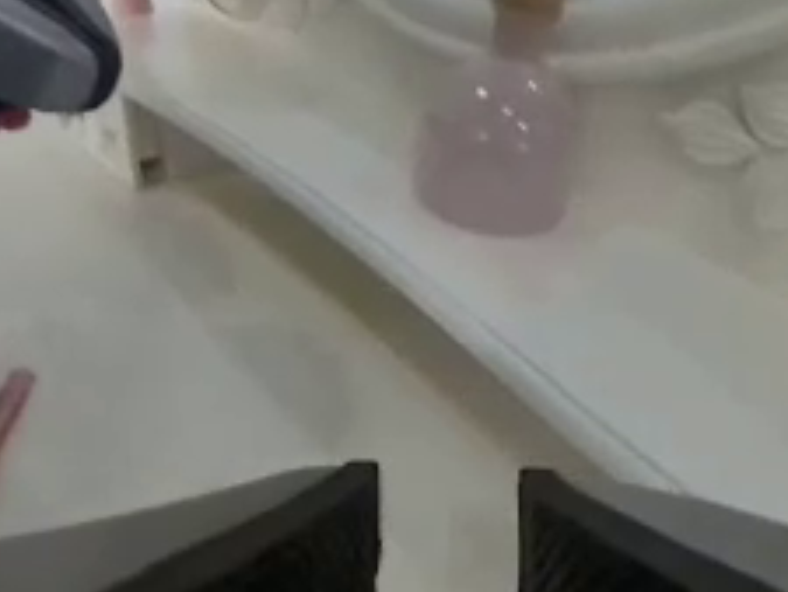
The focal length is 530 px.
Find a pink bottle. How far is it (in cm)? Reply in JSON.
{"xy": [499, 127], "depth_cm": 21.4}
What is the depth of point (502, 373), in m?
0.172
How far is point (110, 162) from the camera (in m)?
0.380
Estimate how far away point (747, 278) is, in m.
0.215
